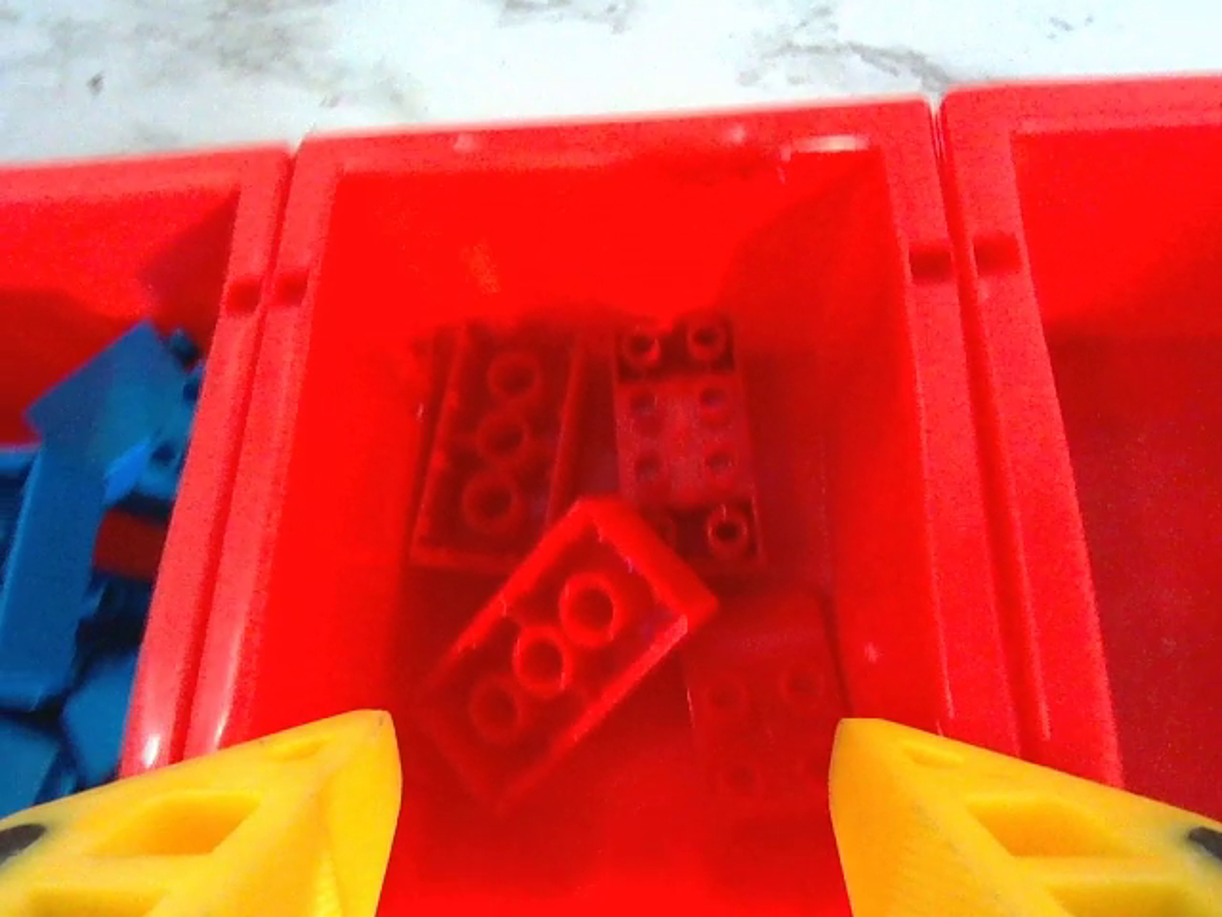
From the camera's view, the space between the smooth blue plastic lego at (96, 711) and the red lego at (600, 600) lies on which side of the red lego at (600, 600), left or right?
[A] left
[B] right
[A] left
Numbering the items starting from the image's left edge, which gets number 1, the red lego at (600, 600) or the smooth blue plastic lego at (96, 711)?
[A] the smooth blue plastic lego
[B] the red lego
[A] the smooth blue plastic lego
